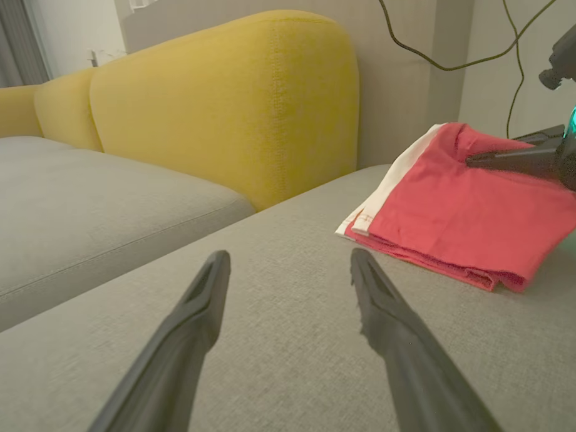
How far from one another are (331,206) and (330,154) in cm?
27.7

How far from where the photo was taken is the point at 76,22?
1726 mm

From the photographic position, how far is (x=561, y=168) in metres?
0.240

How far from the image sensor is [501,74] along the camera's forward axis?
0.733 m

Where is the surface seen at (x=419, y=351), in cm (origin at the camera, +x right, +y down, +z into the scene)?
(2.8, 2.9, 6.5)

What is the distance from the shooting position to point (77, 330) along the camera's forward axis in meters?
0.240

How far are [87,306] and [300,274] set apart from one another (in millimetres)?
190

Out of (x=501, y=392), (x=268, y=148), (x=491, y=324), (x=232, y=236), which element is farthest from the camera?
(x=268, y=148)

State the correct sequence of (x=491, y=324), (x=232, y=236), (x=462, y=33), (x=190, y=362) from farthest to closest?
(x=462, y=33), (x=232, y=236), (x=491, y=324), (x=190, y=362)

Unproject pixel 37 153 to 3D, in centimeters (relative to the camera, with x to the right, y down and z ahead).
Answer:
(-96.4, -24.2, 114.2)

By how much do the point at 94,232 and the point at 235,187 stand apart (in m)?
0.291

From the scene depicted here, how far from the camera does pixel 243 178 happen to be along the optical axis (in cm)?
64.8

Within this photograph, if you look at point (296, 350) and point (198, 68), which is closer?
point (296, 350)

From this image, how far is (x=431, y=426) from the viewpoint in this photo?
5.5cm

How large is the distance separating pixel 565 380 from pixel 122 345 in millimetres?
285

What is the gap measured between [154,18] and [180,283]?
135.0cm

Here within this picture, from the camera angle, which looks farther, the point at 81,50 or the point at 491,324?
the point at 81,50

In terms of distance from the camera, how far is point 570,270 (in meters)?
0.261

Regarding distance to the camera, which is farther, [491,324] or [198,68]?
[198,68]

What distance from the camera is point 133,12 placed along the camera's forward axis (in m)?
1.332

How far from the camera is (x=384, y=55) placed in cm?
66.0

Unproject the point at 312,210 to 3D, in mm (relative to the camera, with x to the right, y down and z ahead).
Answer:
(32, -8, 414)

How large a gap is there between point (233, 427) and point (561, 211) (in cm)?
28.6
